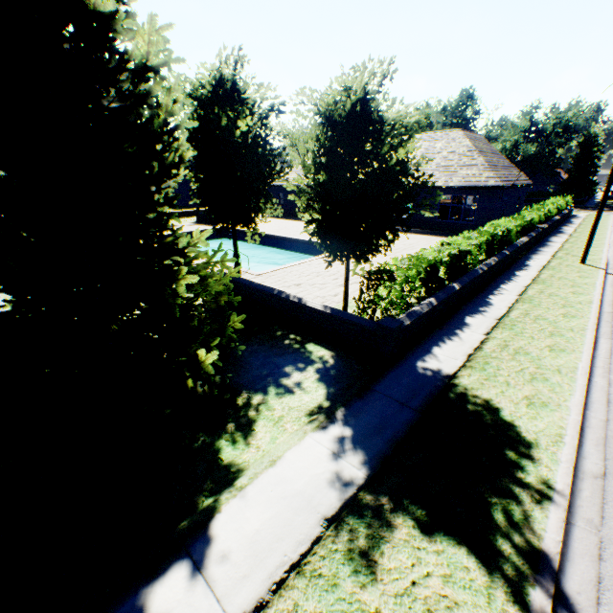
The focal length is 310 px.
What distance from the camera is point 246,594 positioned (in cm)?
317

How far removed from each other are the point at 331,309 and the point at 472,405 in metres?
3.88

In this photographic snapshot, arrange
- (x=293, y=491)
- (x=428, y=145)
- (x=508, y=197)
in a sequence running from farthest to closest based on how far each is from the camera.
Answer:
(x=428, y=145)
(x=508, y=197)
(x=293, y=491)

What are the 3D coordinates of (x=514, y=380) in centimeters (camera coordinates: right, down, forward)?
(437, 156, 643)

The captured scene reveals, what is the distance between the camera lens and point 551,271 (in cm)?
1377

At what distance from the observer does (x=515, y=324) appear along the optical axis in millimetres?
8891

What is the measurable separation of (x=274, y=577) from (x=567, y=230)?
30.9 metres

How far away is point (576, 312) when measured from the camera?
9.59 m

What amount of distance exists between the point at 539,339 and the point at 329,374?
18.9 feet

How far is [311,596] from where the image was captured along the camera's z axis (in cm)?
315

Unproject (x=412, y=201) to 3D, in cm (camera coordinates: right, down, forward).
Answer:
(254, -252, 737)

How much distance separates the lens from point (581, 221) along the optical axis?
28.6 metres

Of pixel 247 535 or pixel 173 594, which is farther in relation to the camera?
pixel 247 535

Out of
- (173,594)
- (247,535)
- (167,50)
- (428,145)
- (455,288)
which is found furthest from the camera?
(428,145)

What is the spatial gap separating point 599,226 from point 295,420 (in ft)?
109

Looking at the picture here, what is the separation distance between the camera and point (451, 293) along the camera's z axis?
942 centimetres

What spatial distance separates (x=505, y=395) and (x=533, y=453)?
1.44 metres

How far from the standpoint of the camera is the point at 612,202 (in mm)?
48375

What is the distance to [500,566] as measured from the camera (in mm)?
3369

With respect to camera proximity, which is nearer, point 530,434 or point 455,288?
point 530,434

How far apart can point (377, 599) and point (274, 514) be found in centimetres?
143

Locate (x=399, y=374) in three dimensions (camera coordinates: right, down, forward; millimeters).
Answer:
(2034, 1492, 6676)

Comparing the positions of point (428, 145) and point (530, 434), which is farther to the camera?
point (428, 145)
